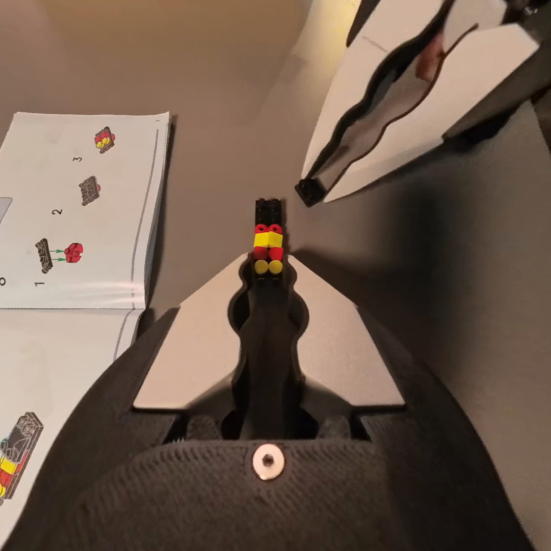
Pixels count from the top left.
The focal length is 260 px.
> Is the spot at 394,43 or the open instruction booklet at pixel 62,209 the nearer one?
The spot at 394,43.
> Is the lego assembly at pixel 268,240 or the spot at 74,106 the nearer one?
The lego assembly at pixel 268,240.
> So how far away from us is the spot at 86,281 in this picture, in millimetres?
138 millimetres.
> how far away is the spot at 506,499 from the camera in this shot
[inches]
2 inches.
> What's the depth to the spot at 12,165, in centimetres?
16 centimetres.
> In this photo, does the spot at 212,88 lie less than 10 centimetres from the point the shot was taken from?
No.
